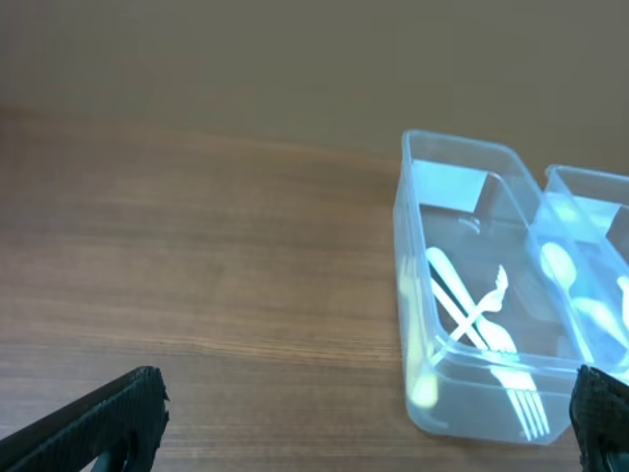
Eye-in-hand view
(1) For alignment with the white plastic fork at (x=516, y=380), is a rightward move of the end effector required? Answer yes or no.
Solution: yes
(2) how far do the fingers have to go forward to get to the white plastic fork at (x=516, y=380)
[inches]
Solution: about 4.5 inches
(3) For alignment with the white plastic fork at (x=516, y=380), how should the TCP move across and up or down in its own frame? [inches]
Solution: right by 3.4 inches, down by 4.3 inches
